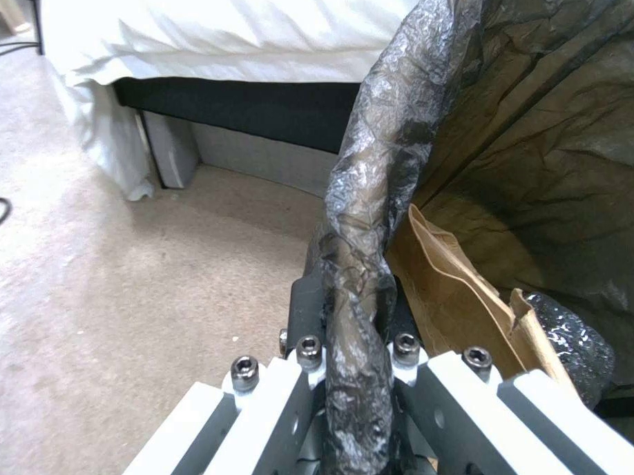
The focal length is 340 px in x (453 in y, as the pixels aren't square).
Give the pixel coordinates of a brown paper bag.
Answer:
[460,295]

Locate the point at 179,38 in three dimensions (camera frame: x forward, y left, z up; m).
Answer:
(0.540, 0.223, 0.242)

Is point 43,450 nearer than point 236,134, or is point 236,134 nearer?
point 43,450

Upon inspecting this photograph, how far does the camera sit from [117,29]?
21.73 inches

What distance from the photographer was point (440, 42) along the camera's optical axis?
0.446 feet

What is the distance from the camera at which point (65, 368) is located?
0.601m

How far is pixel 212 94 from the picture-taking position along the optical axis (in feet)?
2.083

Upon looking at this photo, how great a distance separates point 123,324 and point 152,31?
413 mm

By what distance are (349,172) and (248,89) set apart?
0.534 m

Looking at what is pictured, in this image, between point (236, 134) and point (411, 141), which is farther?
point (236, 134)

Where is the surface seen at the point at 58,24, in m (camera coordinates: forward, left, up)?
(0.527, 0.411, 0.254)

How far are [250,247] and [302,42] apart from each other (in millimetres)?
393

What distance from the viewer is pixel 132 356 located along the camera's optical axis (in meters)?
0.616

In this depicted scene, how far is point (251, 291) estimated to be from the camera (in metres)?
0.700

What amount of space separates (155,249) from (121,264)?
2.87 inches

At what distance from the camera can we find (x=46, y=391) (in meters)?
0.576

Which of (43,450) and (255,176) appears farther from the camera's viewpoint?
(255,176)

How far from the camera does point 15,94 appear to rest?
1.168 meters
